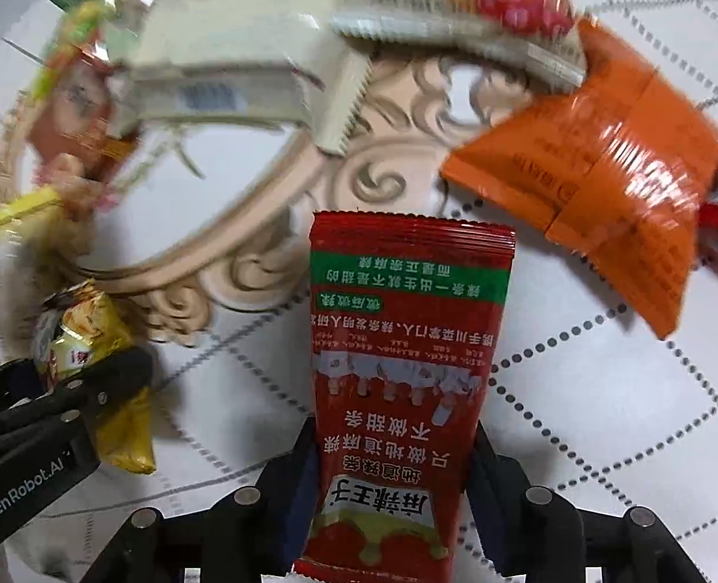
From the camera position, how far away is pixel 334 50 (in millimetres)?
123

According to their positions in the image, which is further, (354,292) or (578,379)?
(578,379)

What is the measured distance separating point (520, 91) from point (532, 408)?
0.120 metres

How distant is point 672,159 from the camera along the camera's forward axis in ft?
0.269

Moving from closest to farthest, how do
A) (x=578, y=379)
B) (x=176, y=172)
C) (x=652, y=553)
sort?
(x=652, y=553), (x=578, y=379), (x=176, y=172)

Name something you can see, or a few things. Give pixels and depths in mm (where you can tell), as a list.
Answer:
- red sachet (400, 400): 85 mm
- orange packet (599, 195)

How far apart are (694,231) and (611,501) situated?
113 mm

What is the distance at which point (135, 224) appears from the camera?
155 mm

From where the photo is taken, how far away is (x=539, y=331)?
0.114m

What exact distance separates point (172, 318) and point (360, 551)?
129mm

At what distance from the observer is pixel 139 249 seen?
155 millimetres

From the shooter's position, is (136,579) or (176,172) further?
(176,172)

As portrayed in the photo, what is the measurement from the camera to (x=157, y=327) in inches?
6.18

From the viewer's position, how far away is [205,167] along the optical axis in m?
0.144

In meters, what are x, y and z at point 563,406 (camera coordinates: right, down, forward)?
(0.074, 0.041, 0.111)

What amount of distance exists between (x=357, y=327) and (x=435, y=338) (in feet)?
0.060

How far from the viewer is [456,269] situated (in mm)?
76

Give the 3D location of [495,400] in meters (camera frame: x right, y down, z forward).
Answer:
(0.049, 0.038, 0.118)
